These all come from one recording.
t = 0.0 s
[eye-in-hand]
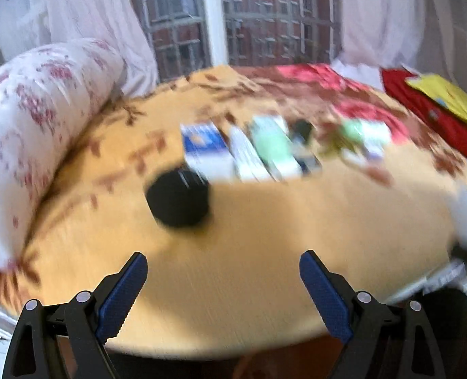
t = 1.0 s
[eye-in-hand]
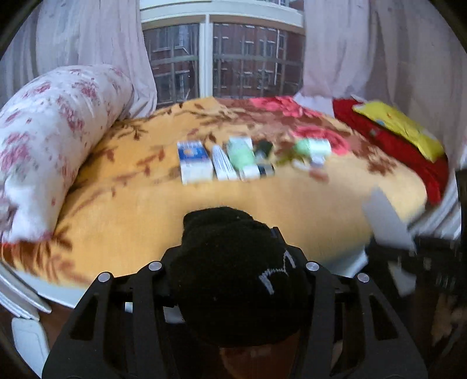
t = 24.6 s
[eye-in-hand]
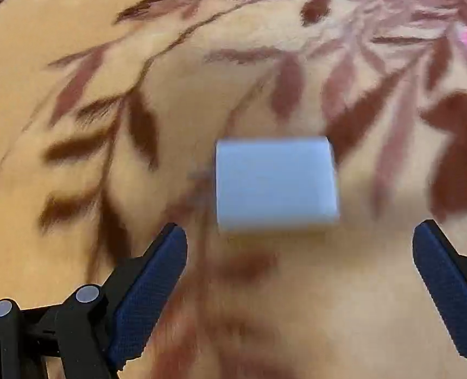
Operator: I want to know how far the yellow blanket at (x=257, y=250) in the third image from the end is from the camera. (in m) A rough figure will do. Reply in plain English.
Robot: Seen from the camera, the yellow blanket at (x=257, y=250) in the third image from the end lies at a depth of 0.16 m.
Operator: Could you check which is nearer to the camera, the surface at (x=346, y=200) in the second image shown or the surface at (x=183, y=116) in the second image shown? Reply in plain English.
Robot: Comparing the surface at (x=346, y=200) in the second image shown and the surface at (x=183, y=116) in the second image shown, the smaller distance from the camera belongs to the surface at (x=346, y=200) in the second image shown.
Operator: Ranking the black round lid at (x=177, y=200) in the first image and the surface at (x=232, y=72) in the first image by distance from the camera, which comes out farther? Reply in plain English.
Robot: Between the black round lid at (x=177, y=200) in the first image and the surface at (x=232, y=72) in the first image, the more distant from the lens is the surface at (x=232, y=72) in the first image.
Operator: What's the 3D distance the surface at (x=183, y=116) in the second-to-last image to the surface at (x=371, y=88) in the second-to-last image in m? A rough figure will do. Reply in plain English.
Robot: The real-world distance between the surface at (x=183, y=116) in the second-to-last image and the surface at (x=371, y=88) in the second-to-last image is approximately 0.94 m.
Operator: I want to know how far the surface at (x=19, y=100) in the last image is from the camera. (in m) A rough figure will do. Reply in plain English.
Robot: Relative to the camera, the surface at (x=19, y=100) in the last image sits at a depth of 0.20 m.
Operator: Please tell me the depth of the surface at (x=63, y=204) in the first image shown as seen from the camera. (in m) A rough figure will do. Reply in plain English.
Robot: Measured from the camera, the surface at (x=63, y=204) in the first image shown is 0.22 m away.
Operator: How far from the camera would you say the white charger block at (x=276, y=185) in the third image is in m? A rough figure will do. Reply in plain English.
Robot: The camera depth at the white charger block at (x=276, y=185) in the third image is 0.14 m.
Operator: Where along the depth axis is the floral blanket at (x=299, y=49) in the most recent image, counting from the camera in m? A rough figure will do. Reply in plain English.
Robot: The distance from the camera to the floral blanket at (x=299, y=49) in the most recent image is 0.19 m.
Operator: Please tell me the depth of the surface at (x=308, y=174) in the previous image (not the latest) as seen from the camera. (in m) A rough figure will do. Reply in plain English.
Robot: Judging by eye, the surface at (x=308, y=174) in the previous image (not the latest) is 0.32 m from the camera.
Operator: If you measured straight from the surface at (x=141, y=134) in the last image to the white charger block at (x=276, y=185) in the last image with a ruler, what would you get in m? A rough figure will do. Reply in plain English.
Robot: distance from the surface at (x=141, y=134) in the last image to the white charger block at (x=276, y=185) in the last image is roughly 0.08 m
